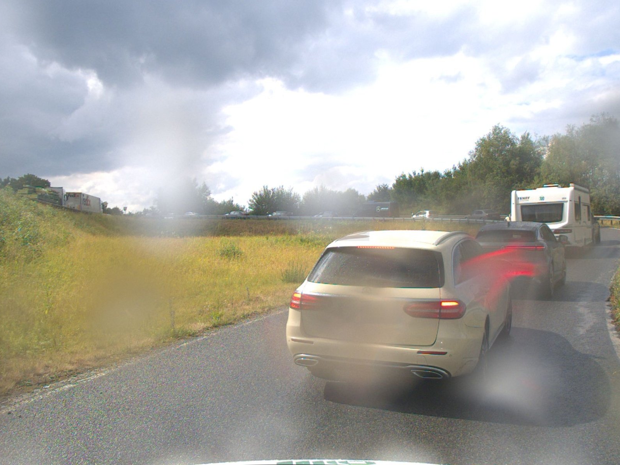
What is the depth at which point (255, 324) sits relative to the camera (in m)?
9.82

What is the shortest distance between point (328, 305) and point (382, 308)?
0.51 m

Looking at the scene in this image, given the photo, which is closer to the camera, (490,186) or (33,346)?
(33,346)

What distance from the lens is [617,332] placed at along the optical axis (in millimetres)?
8980

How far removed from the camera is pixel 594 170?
70.6 meters

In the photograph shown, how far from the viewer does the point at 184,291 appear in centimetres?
1447

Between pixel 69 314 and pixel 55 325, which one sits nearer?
pixel 55 325

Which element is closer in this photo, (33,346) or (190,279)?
(33,346)

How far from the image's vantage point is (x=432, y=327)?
5.31 meters

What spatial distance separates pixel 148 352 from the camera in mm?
7741

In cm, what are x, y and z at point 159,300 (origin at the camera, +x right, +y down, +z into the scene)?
(-322, 139, 1336)

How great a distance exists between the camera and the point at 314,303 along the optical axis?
5.68 meters

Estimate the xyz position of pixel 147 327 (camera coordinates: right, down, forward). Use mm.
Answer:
(-2619, 1453, 10013)

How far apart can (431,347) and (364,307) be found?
0.64 m

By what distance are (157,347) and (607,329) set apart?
6301mm

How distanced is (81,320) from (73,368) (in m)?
4.68

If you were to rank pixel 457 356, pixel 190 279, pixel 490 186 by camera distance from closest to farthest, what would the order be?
pixel 457 356, pixel 190 279, pixel 490 186

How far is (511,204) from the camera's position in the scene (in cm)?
2442

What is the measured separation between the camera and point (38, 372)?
261 inches

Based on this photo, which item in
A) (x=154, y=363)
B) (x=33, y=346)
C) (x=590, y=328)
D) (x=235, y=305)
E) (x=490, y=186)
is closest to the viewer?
(x=154, y=363)

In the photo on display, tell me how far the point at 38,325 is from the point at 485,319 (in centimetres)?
673

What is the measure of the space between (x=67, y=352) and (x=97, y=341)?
930 mm

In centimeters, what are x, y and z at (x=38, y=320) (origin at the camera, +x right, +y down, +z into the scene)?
(-407, 126, 928)
